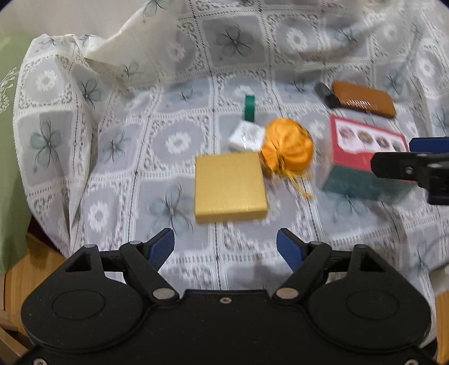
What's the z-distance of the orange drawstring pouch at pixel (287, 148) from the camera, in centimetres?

About 26.4 cm from the camera.

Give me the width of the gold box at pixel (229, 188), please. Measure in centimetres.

Around 8.4 cm, I'd say.

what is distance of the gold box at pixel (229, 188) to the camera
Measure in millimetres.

249 mm or so.

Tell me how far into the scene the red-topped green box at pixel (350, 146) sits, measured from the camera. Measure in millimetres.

Roughly 233 mm.

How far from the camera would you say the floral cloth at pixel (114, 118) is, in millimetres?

395 mm or so.

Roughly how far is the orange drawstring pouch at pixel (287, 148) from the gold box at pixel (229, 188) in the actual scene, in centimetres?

About 9.3 cm, straight-line.

